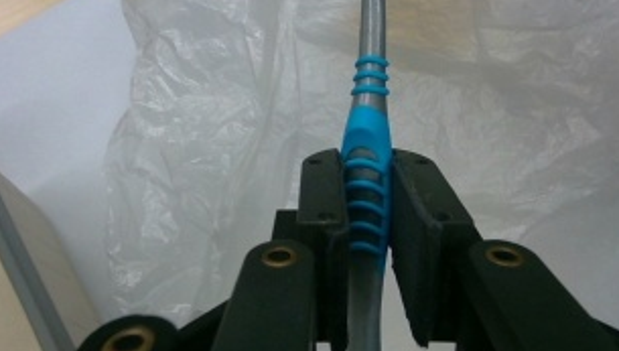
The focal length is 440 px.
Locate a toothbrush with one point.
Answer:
(366, 116)

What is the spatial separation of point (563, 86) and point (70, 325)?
0.316 m

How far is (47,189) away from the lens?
280 mm

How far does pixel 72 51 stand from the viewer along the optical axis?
1.100 ft

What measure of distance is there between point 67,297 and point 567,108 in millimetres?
309

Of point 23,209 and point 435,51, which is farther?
point 435,51

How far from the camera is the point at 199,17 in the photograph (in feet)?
0.615

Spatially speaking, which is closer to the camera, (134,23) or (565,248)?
(134,23)

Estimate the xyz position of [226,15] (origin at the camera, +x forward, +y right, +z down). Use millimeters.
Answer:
(183, -34, -67)

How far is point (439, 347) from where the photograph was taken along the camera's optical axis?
0.736ft

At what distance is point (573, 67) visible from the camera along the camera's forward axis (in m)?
0.300

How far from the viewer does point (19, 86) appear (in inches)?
12.68

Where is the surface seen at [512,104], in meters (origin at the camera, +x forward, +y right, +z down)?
(0.289, 0.137, -0.048)

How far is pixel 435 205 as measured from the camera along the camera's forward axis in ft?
0.268

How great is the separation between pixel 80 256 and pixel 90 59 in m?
0.154

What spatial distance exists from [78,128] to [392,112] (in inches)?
8.32

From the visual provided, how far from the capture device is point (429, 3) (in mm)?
331

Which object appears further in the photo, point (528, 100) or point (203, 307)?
point (528, 100)
